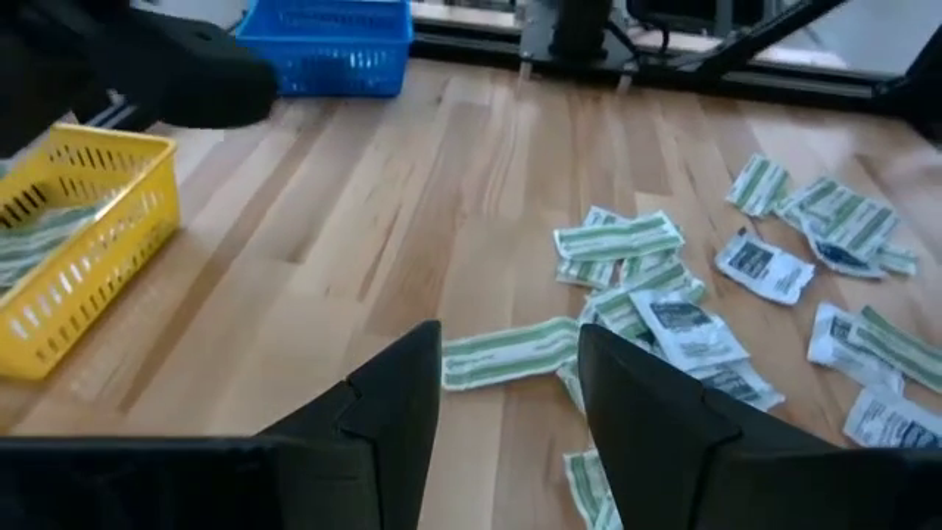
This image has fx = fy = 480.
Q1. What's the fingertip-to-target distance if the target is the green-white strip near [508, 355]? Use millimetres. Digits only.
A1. 158

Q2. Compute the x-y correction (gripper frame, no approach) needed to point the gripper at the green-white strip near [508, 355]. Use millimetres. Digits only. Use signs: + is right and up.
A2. [9, -80]

